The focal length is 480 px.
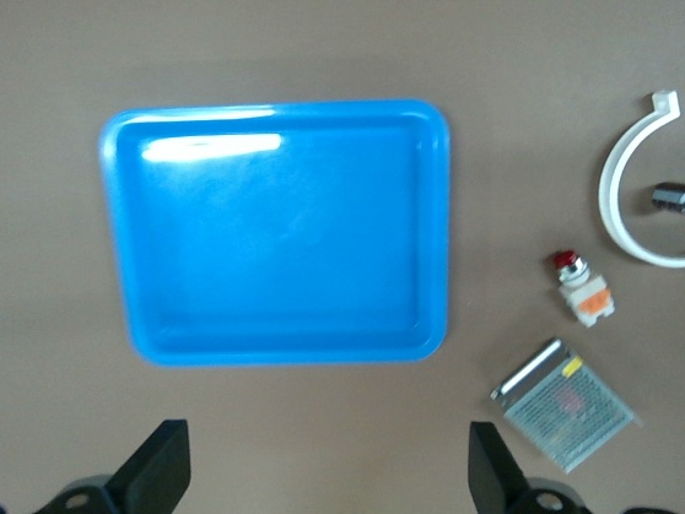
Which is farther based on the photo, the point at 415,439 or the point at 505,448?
the point at 415,439

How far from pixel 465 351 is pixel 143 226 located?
1.236ft

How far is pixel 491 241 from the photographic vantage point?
503 mm

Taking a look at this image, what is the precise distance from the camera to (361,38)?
0.46 m

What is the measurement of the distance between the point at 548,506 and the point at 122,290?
51.5 cm

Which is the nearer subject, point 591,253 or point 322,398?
point 591,253

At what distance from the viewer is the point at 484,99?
0.47m

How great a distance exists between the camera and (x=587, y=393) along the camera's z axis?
0.50m

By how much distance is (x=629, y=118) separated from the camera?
1.539ft

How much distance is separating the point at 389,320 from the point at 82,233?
0.34m

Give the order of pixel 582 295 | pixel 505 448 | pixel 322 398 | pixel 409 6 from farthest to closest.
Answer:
pixel 322 398, pixel 582 295, pixel 409 6, pixel 505 448

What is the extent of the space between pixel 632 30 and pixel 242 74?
380 mm

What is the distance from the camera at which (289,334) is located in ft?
1.74

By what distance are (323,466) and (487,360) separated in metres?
0.24

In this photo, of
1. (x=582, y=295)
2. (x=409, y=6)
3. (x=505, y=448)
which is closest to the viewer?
(x=505, y=448)

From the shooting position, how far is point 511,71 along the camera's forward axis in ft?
1.52

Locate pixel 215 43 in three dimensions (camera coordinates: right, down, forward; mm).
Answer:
(-122, -206, 465)

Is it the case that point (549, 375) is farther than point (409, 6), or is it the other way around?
point (549, 375)

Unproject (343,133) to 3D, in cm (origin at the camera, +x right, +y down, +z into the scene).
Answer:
(0.1, -12.4, 48.1)

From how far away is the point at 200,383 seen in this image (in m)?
0.55

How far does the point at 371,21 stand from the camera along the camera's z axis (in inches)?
17.98

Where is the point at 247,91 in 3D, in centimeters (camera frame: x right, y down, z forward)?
(-9.3, -16.3, 47.5)

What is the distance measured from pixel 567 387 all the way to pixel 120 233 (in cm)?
49.5
